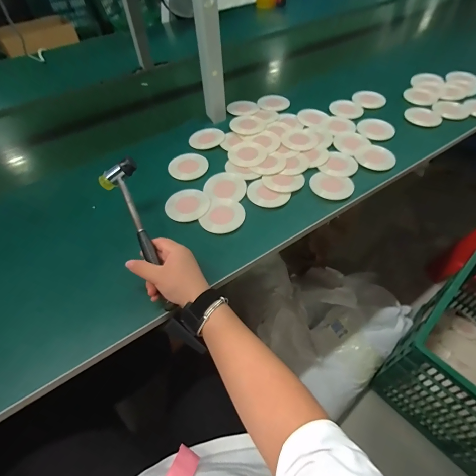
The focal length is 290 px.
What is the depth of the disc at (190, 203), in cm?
57.0
